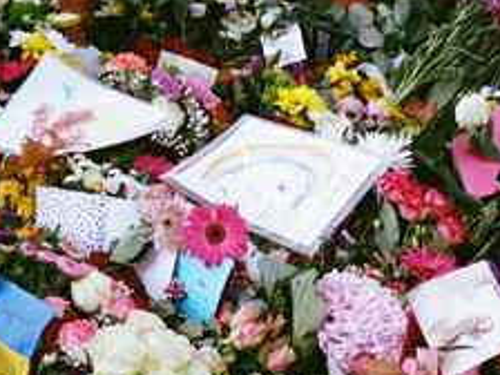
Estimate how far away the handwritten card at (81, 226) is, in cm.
137.2
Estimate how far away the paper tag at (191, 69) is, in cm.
173.3
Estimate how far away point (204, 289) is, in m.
1.32
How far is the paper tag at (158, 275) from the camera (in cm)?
135.7
